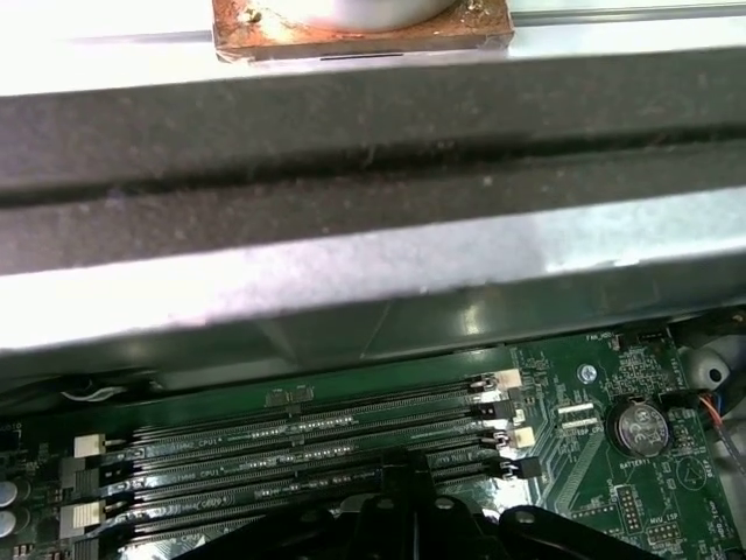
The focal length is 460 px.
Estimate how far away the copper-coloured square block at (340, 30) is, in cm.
24.0
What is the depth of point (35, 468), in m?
0.16
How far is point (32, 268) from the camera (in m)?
0.03
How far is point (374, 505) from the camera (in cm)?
9.5
